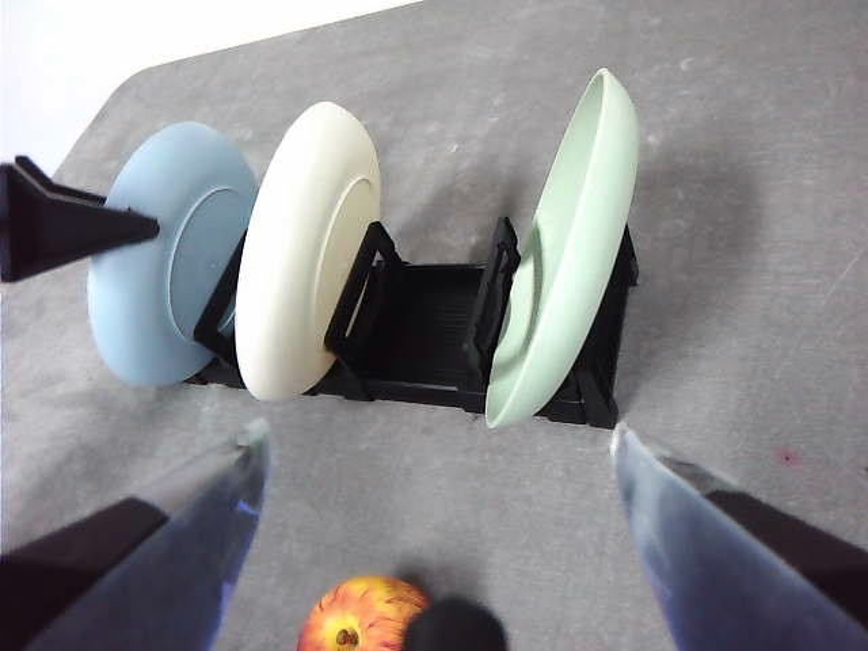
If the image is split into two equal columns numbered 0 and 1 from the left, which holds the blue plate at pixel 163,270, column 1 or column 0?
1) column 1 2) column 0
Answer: 2) column 0
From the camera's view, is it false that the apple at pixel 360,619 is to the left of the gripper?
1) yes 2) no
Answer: 2) no
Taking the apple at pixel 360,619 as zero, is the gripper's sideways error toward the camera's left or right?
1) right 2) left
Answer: 1) right
